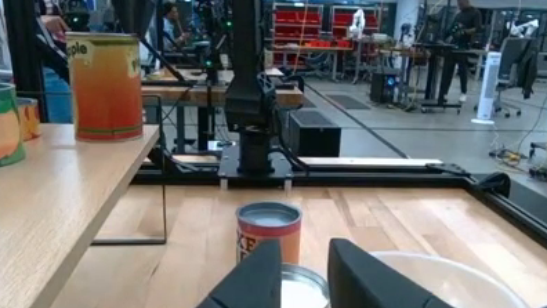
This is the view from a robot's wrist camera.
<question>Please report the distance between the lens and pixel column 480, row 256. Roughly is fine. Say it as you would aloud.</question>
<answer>Twenty-one inches</answer>
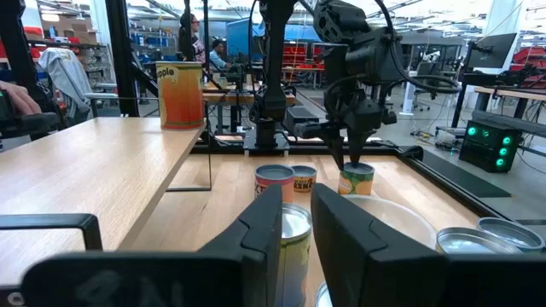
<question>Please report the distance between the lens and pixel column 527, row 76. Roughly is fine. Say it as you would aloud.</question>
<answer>One hundred twenty-two inches</answer>
